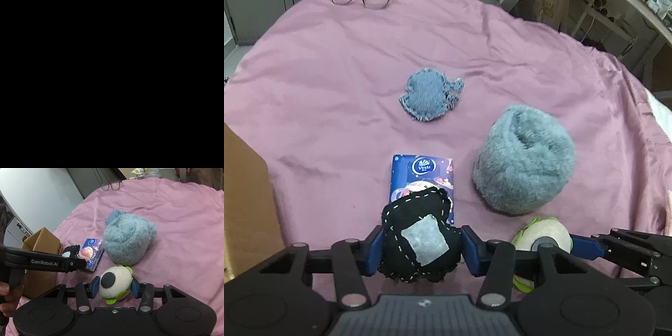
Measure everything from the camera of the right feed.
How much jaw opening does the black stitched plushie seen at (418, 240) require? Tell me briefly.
1.7 inches
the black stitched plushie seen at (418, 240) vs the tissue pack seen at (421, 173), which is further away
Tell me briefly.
The tissue pack is more distant.
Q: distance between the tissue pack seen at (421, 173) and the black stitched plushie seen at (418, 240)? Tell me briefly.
The distance is about 2.9 inches.
